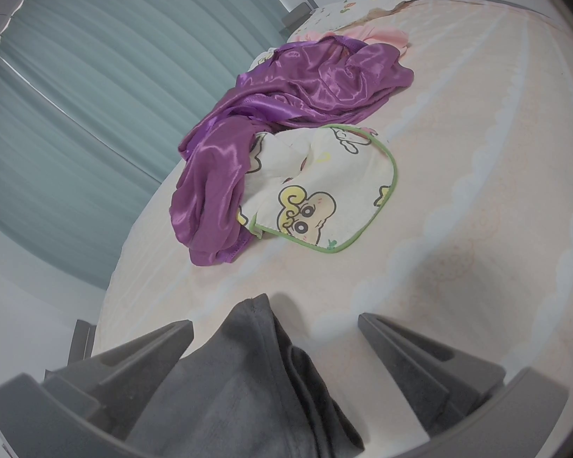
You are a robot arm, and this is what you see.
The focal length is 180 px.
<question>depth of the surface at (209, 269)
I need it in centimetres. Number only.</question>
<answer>18.3</answer>
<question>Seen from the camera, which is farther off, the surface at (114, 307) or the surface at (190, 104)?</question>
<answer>surface at (190, 104)</answer>
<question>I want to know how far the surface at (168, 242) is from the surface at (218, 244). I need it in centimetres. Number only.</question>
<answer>24.5</answer>
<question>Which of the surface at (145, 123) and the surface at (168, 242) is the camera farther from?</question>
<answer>surface at (145, 123)</answer>
